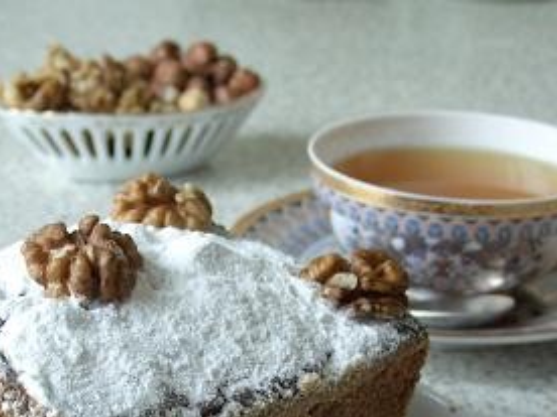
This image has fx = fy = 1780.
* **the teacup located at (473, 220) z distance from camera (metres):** 0.582
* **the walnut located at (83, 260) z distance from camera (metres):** 0.485
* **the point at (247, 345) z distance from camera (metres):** 0.488
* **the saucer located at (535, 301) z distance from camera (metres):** 0.620
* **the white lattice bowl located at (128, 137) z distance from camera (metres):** 0.703
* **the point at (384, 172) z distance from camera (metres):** 0.639
